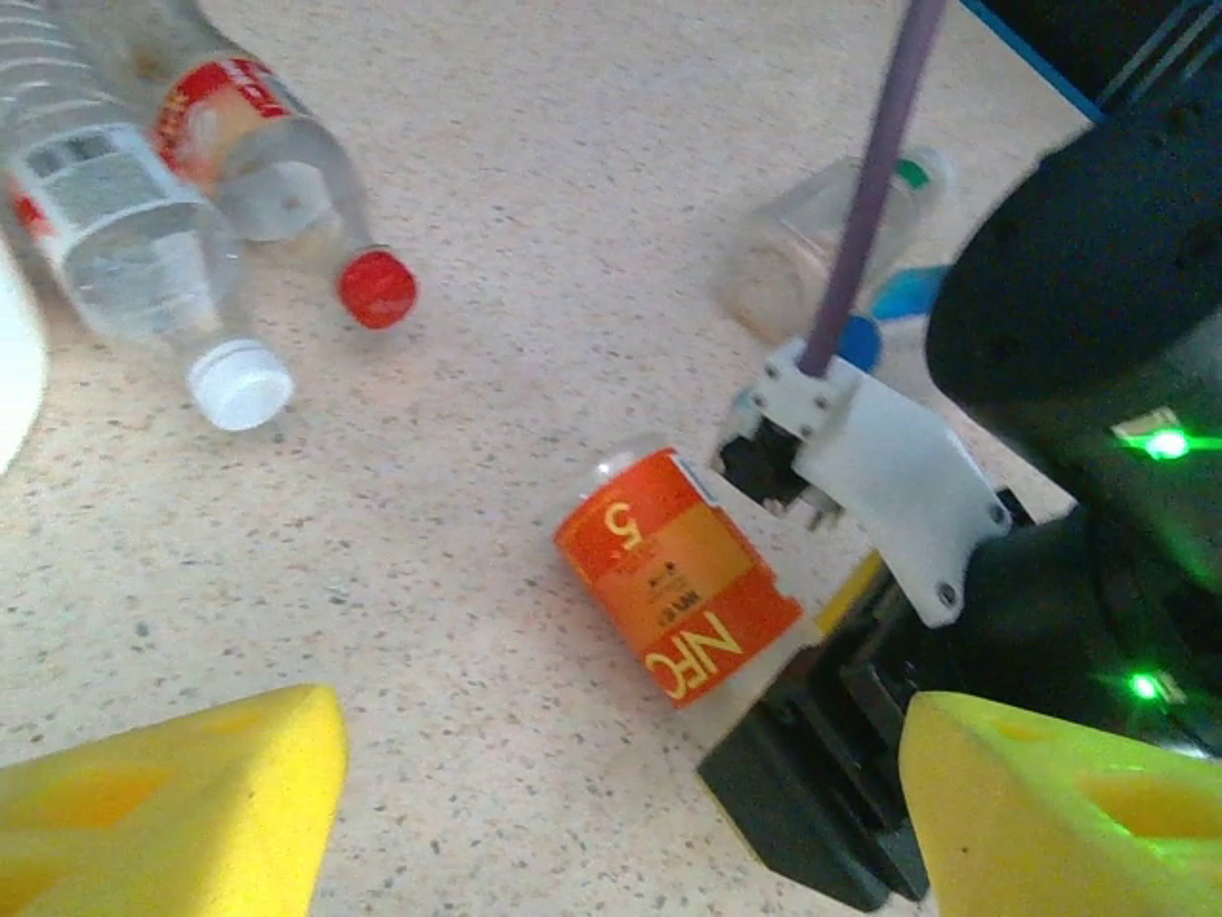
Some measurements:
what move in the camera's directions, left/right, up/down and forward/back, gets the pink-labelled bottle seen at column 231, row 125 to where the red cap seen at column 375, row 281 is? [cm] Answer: 5.9 cm right, 6.4 cm down, 0.2 cm back
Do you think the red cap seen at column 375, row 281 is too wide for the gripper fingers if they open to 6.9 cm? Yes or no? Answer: no
